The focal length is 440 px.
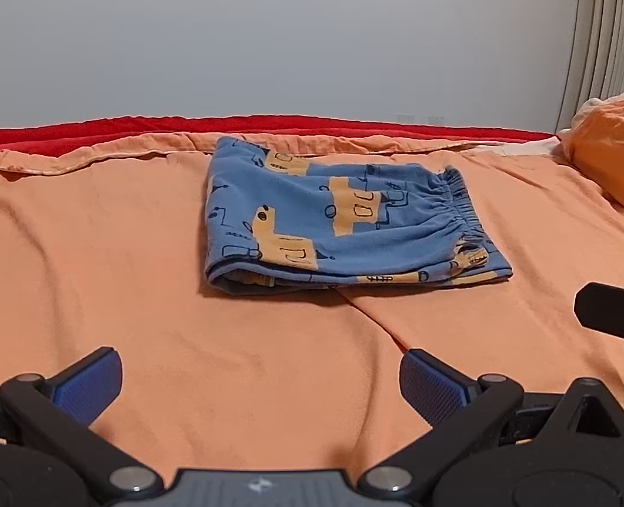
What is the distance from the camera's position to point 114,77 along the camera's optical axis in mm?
1164

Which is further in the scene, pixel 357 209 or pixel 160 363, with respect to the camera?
pixel 357 209

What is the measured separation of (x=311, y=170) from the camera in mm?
388

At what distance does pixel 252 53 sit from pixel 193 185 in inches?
43.64

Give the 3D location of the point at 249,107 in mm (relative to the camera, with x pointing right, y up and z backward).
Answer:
(-205, 497, -1425)

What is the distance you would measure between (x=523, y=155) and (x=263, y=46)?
969mm

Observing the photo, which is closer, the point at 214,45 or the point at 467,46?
the point at 214,45

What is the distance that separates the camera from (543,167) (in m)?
0.647

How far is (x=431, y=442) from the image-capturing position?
0.243 ft

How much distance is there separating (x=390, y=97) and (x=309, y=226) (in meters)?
1.510

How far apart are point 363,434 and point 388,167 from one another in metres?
0.262

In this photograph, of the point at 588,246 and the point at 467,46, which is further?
the point at 467,46

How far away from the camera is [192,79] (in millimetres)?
1283

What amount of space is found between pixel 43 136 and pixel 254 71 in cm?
101.5

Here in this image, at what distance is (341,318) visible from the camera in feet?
0.872

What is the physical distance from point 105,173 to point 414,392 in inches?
14.65

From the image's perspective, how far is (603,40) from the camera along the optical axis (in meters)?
1.821

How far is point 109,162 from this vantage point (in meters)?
0.414

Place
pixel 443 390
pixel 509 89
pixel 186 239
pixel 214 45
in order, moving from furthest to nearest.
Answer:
1. pixel 509 89
2. pixel 214 45
3. pixel 186 239
4. pixel 443 390

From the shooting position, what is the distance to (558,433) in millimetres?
71

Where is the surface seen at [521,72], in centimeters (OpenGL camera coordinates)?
(109.3, 90.6, -192.1)

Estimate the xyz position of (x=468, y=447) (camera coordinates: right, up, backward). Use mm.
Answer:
(30, -36, -73)

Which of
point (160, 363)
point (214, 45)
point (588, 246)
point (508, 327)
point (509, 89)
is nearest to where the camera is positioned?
point (160, 363)
